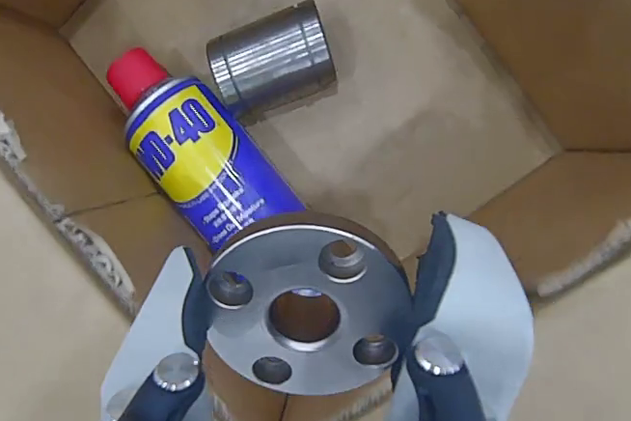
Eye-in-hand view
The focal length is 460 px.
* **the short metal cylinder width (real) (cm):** 7.3
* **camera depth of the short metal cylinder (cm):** 27.3
